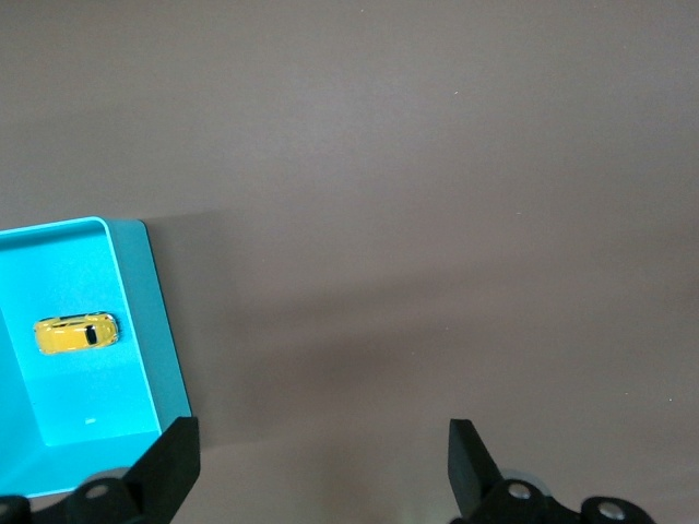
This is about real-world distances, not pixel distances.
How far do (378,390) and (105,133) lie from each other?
499 millimetres

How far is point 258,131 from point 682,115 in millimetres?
539

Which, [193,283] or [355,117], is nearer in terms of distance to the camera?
[355,117]

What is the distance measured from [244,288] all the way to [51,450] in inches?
14.85

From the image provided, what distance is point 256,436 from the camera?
0.618m

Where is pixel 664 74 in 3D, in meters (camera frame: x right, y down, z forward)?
(0.390, -0.240, 0.525)

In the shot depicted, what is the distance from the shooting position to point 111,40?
0.515 metres

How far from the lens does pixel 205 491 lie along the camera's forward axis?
63.5 cm

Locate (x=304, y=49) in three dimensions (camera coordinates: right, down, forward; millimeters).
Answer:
(-60, -267, 518)

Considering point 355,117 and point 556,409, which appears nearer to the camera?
point 355,117

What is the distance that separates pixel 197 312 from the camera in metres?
0.581

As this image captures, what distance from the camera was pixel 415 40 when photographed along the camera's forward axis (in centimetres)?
51.6

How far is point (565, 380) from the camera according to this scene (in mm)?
602

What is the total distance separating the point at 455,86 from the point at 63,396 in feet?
2.256

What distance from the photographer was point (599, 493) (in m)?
0.638

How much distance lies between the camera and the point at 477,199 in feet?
1.814

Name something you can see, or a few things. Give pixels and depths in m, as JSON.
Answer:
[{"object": "car", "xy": [76, 335], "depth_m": 0.547}, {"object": "bin", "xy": [154, 329], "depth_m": 0.537}, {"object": "bare brown table", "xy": [437, 218], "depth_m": 0.558}]

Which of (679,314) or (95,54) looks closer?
(95,54)
